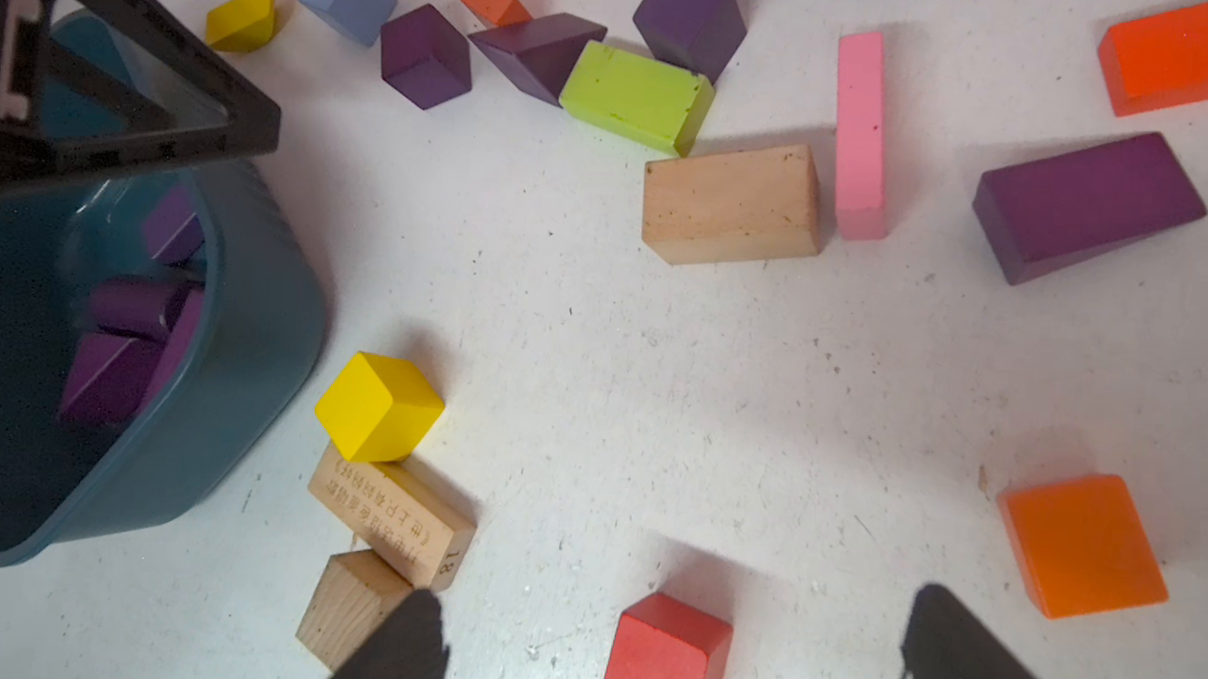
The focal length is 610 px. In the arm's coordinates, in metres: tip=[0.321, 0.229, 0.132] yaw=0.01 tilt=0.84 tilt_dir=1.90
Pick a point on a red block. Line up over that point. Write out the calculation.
Red block: pixel (670, 645)
Where the gripper would land: (796, 556)
Error right in the picture ≈ -0.035 m
Error up in the picture ≈ -0.023 m
Picture right, in the arm's axes = (cos(yaw), sin(yaw)) = (cos(0.01), sin(0.01)) = (1.000, 0.010)
Picture up, in the arm's axes = (-sin(yaw), cos(yaw)) = (-0.010, 1.000)
Move = error right · picture right + error up · picture up = -0.035 · (1.000, 0.010) + (-0.023) · (-0.010, 1.000) = (-0.035, -0.023) m
Goal = tip + move = (0.321, 0.229) + (-0.035, -0.023) = (0.286, 0.206) m
Length of the move = √((-0.035)² + (-0.023)²) = 0.042 m
Lined up to begin with (within 0.02 m)? 0.042 ≥ 0.02, so no
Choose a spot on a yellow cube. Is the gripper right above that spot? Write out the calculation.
Yellow cube: pixel (378, 409)
Where the gripper would land: (796, 556)
Error right in the picture ≈ -0.158 m
Error up in the picture ≈ 0.047 m
Picture right, in the arm's axes = (cos(yaw), sin(yaw)) = (cos(0.01), sin(0.01)) = (1.000, 0.010)
Picture up, in the arm's axes = (-sin(yaw), cos(yaw)) = (-0.010, 1.000)
Move = error right · picture right + error up · picture up = -0.158 · (1.000, 0.010) + 0.047 · (-0.010, 1.000) = (-0.158, 0.045) m
Goal = tip + move = (0.321, 0.229) + (-0.158, 0.045) = (0.163, 0.274) m
Length of the move = √((-0.158)² + 0.045²) = 0.164 m
Lined up (within 0.02 m)? 0.164 ≥ 0.02, so no
